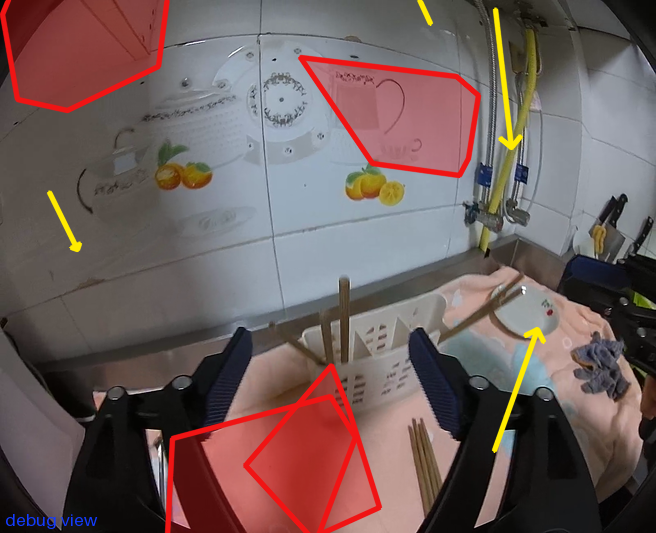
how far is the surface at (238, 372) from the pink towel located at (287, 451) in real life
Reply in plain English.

The distance from the pink towel located at (287, 451) to the surface at (238, 372) is 0.25 meters.

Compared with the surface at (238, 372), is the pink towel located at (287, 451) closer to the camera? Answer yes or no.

No

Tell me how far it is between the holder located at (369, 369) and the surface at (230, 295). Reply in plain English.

The segment joining the holder located at (369, 369) and the surface at (230, 295) has a length of 0.20 meters.

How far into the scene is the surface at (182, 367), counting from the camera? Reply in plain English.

The surface at (182, 367) sits 0.29 meters from the camera.

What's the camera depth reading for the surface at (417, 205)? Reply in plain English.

The range from the camera to the surface at (417, 205) is 0.38 meters.

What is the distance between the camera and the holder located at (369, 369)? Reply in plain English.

In camera coordinates, the holder located at (369, 369) has a depth of 0.25 meters.

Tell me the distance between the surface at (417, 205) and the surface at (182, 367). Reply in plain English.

Taking depth into account, the surface at (417, 205) and the surface at (182, 367) are 0.43 meters apart.

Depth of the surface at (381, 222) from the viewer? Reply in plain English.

The image puts the surface at (381, 222) at a depth of 0.36 meters.

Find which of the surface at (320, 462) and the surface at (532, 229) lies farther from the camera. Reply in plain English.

Of the surface at (320, 462) and the surface at (532, 229), the camera is farther from the surface at (532, 229).

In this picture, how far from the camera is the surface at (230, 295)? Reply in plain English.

From the lens, the surface at (230, 295) is about 0.31 meters away.

